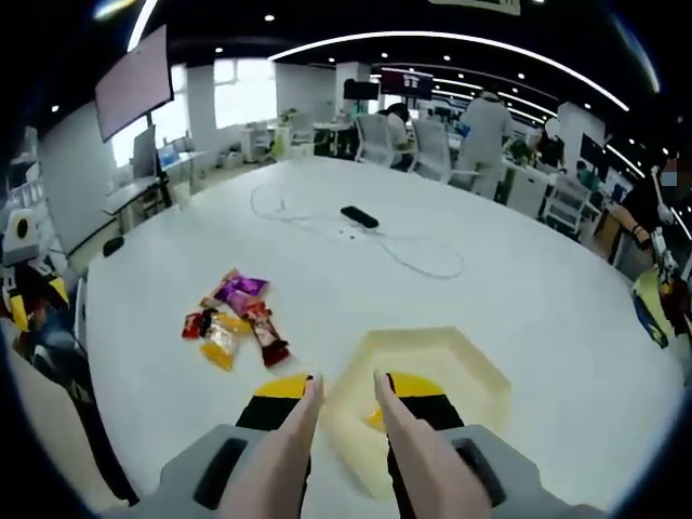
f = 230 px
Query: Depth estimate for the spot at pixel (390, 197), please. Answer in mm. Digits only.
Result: 678
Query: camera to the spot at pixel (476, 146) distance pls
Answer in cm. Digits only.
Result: 155.0
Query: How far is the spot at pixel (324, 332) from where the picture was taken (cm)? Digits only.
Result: 30.0
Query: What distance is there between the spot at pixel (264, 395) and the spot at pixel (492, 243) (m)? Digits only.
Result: 0.586
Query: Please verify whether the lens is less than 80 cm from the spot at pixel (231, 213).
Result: yep
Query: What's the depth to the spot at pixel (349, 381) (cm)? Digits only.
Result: 24.1
